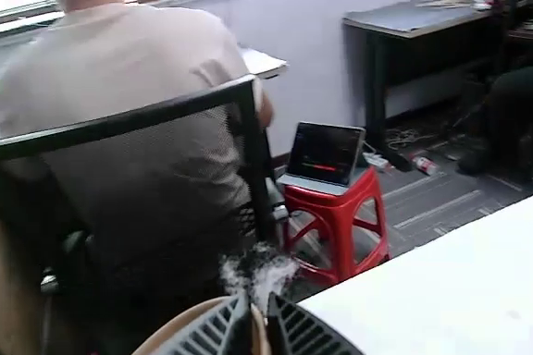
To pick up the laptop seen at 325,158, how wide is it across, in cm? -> 25 centimeters
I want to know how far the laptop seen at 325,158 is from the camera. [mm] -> 1375 millimeters
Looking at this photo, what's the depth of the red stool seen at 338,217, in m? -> 1.33 meters
